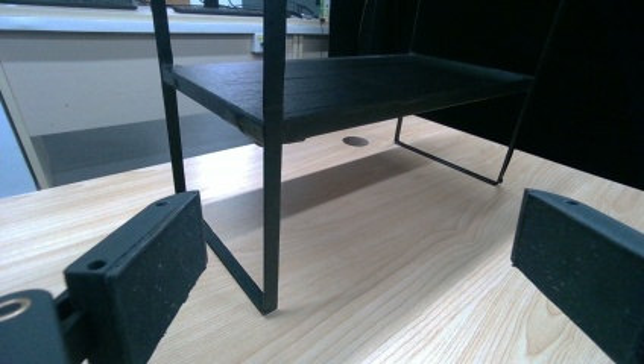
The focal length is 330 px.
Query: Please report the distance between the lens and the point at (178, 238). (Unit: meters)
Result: around 0.082 meters
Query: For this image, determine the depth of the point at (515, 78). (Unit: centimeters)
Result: around 43.1 centimeters
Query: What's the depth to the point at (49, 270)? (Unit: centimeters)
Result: around 28.4 centimeters
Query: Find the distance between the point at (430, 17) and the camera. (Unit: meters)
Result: around 1.400 meters
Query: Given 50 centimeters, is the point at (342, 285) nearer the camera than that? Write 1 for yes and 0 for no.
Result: 1
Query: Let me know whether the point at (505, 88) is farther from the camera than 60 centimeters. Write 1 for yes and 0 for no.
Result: 0
